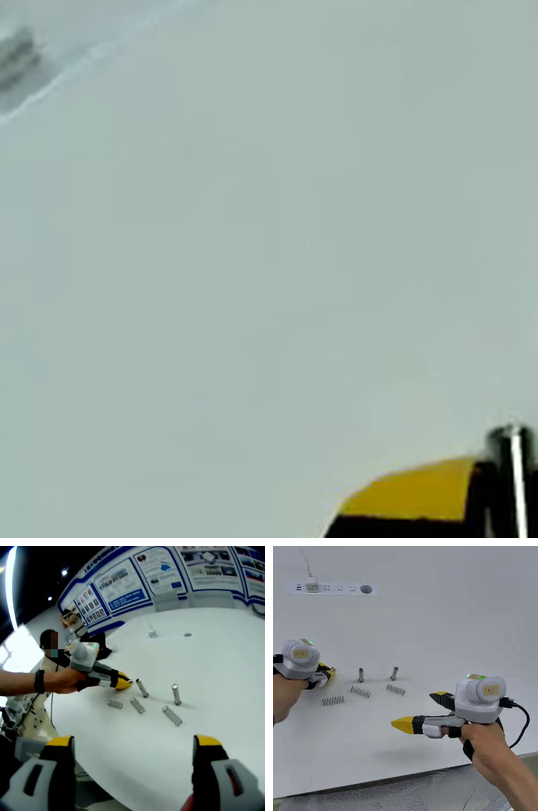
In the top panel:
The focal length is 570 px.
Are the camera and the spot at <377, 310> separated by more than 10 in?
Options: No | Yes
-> No
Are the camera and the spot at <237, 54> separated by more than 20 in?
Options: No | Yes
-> No
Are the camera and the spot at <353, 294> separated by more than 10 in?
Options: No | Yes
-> No
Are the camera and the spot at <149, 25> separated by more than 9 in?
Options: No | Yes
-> Yes
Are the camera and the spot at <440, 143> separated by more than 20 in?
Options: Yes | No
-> No
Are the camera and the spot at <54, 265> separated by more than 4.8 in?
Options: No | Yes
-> Yes
